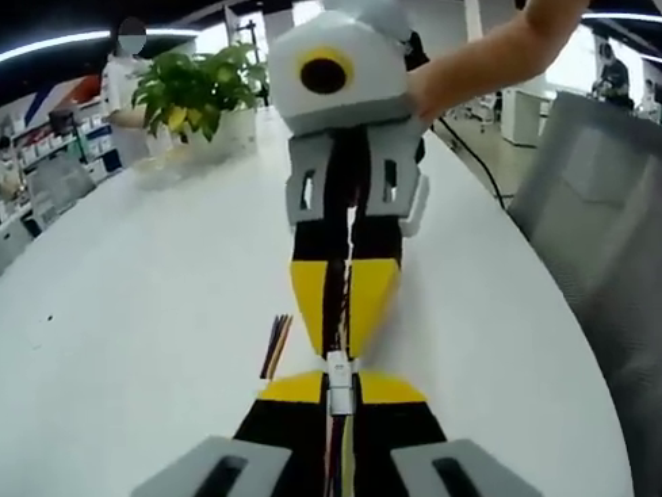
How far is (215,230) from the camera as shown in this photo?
363 millimetres

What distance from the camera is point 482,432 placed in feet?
0.40

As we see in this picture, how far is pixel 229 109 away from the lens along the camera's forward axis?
0.61 m

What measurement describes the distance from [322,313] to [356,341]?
0.02 metres

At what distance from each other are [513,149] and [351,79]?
3601 mm

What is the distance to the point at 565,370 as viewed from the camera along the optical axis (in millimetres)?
133

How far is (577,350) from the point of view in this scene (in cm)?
14.1

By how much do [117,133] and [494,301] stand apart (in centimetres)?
160.2

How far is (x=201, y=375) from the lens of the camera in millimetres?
182

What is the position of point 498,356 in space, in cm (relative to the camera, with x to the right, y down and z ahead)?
(11.3, 7.5, 16.0)

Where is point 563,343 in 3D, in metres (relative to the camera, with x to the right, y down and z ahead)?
(0.170, 0.073, 0.150)

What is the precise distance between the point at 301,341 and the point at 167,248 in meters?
0.26

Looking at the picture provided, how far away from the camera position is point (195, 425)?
0.484 ft

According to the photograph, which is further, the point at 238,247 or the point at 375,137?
the point at 238,247

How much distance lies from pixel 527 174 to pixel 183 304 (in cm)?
41.1

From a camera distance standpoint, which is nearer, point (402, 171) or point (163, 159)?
point (402, 171)

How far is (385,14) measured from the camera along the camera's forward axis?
11.0cm

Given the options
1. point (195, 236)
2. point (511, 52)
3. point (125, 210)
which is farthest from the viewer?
point (125, 210)

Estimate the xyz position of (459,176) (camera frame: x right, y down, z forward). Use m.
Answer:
(0.200, -0.111, 0.404)

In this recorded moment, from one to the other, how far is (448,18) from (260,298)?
596.8cm

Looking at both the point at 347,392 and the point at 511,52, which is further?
the point at 511,52

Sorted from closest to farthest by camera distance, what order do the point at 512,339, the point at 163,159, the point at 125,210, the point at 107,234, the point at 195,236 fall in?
the point at 512,339, the point at 195,236, the point at 107,234, the point at 125,210, the point at 163,159

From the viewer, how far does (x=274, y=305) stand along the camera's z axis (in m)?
0.24
